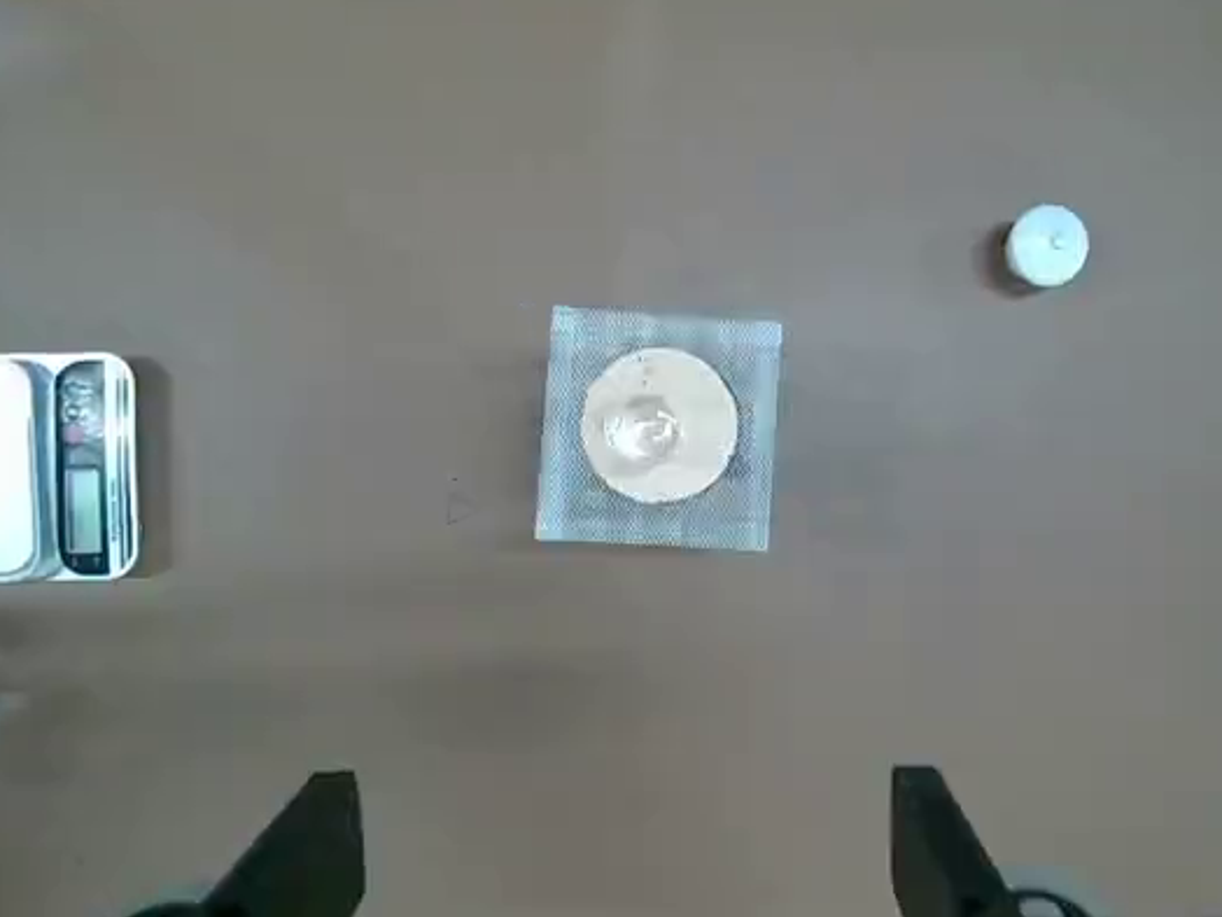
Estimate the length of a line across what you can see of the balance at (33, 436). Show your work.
True size ≈ 14.5 cm
Edges: (32, 355), (37, 579)
Size in the image = √((37 - 32)² + (579 - 355)²) = 224 px
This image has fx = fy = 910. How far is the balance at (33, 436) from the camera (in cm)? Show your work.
Distance = focal length × true size / size in the image = 910 × 14.5 / 224 = 58.9 cm
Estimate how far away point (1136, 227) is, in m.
0.615
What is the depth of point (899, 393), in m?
0.615
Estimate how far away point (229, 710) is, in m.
0.610
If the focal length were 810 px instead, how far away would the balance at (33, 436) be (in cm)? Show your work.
Distance = focal length × true size / size in the image = 810 × 14.5 / 224 = 52.4 cm
